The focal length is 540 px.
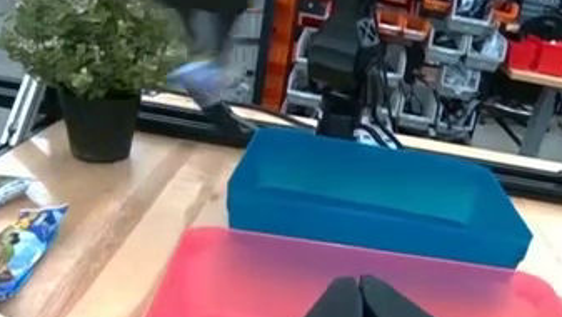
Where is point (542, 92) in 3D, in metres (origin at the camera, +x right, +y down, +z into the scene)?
(1.174, -0.293, 2.400)

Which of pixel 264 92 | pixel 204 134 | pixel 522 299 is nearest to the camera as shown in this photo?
pixel 522 299

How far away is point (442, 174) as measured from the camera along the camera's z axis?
1.905 feet

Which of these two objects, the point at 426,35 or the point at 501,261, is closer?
the point at 501,261

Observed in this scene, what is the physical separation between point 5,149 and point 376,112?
42.9 centimetres

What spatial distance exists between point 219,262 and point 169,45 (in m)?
0.27

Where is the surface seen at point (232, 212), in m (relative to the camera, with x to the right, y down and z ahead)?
(-0.038, 0.044, 0.434)

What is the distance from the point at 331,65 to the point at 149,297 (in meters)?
0.35

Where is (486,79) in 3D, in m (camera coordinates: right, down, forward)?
(0.815, -0.311, 2.141)

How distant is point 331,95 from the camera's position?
26.39 inches

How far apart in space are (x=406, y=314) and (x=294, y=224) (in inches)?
13.47

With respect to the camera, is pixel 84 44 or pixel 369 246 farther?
pixel 84 44

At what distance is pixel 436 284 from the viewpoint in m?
0.37

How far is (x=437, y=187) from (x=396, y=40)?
172.7 cm

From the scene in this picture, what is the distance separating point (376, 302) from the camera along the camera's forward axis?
0.09 m

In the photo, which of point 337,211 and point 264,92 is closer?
point 337,211

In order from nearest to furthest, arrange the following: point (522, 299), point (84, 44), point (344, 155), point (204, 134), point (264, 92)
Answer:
point (522, 299)
point (84, 44)
point (344, 155)
point (204, 134)
point (264, 92)

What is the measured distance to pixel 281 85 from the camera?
2.55m

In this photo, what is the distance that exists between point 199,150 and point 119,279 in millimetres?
283

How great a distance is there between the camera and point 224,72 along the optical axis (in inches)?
15.65

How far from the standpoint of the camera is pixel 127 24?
52.5cm

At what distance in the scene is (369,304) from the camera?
0.290 ft

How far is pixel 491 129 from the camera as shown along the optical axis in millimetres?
3386
